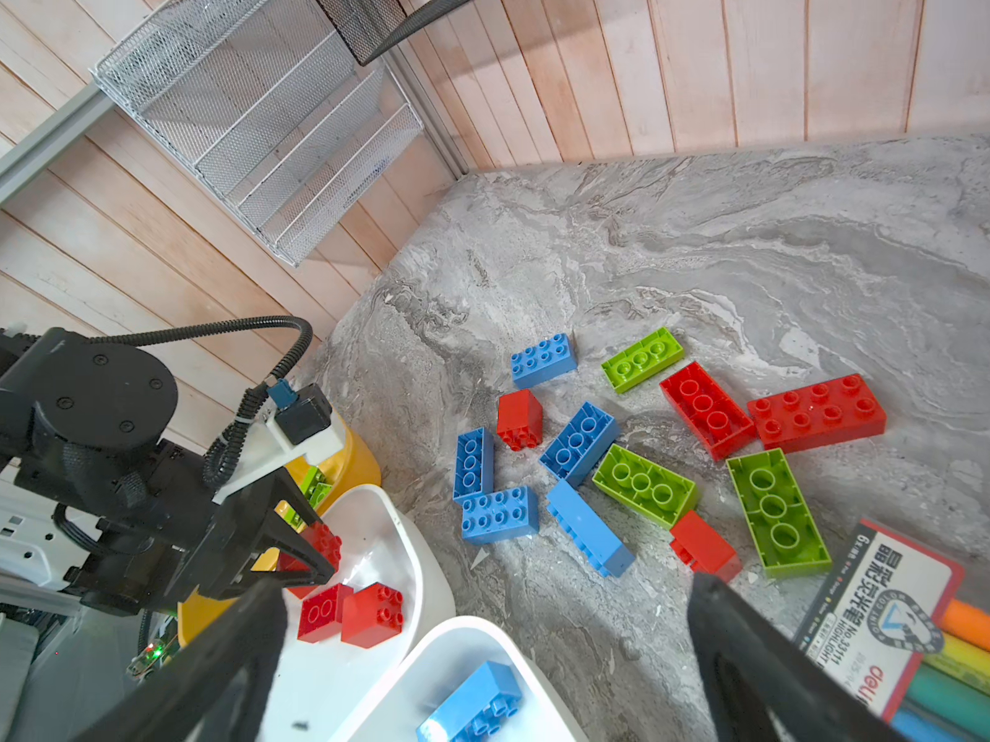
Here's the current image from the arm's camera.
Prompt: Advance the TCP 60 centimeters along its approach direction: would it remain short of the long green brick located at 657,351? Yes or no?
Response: no

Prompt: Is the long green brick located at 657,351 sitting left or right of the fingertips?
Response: right

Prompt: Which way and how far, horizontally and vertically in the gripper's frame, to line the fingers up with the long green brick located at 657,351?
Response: right by 15.6 centimeters; down by 6.7 centimeters

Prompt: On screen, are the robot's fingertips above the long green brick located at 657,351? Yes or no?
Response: no

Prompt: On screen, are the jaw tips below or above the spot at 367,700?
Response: above

